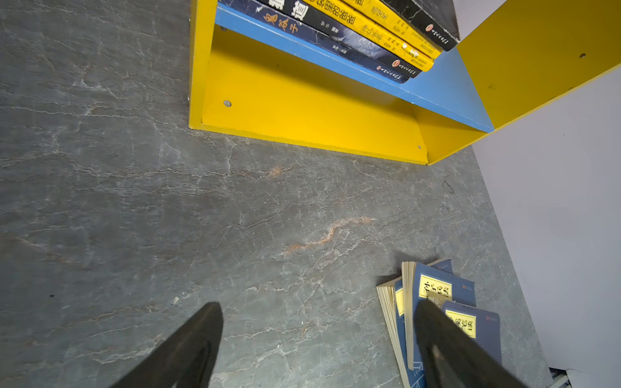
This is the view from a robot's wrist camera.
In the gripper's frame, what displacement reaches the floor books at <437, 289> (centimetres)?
20.0 centimeters right / 20.2 centimeters down / 18.4 centimeters forward

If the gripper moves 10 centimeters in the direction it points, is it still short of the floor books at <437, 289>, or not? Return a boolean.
True

